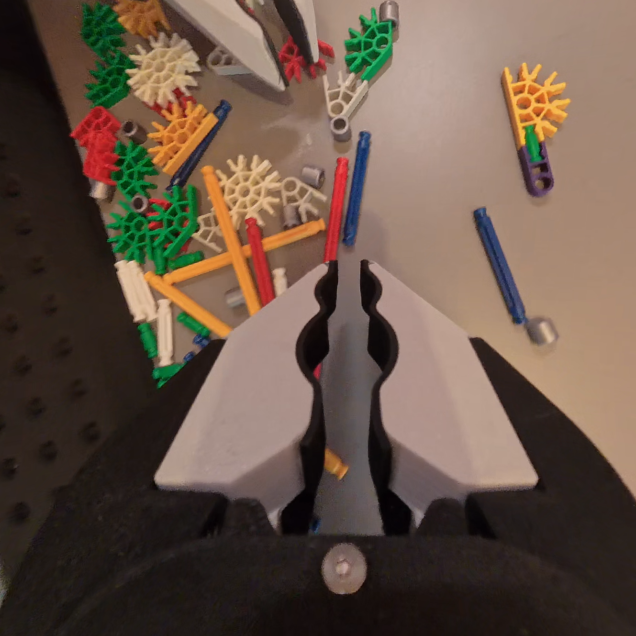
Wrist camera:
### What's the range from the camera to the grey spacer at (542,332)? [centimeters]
approximately 15.5 centimeters

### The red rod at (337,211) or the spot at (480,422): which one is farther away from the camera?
the red rod at (337,211)

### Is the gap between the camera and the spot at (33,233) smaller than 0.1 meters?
no

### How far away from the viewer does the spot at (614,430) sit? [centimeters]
approximately 15.4 centimeters

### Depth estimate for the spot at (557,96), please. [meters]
approximately 0.164 meters

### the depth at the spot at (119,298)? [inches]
approximately 8.1 inches

